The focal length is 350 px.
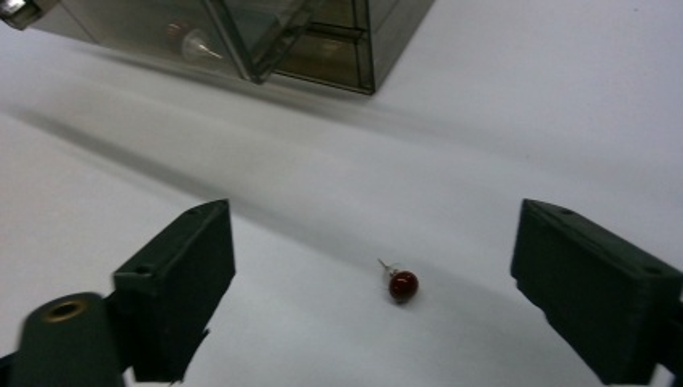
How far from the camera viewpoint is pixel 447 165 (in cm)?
16.2

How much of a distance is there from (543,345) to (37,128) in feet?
0.987

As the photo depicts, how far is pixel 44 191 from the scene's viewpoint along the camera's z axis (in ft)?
0.631

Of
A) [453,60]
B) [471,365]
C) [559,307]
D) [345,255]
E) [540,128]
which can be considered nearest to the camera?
[559,307]

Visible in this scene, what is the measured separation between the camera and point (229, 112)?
0.205 metres

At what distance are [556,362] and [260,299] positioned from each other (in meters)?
0.107

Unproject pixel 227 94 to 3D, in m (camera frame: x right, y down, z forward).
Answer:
(-0.069, -0.061, 0.214)

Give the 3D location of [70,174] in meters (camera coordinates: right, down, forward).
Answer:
(-0.153, -0.010, 0.196)

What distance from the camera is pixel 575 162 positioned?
0.500 feet

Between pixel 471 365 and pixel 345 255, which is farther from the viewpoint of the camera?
pixel 345 255

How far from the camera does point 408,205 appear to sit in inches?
6.03

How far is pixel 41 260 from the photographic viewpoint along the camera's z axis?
0.547ft

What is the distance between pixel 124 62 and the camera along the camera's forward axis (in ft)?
0.830

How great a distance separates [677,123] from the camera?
6.13 inches

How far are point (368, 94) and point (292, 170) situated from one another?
6.2cm

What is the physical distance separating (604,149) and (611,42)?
78 mm

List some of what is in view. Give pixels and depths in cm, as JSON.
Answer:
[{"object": "small red earring", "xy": [400, 284], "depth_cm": 12.9}]

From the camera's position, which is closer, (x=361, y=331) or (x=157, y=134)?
(x=361, y=331)
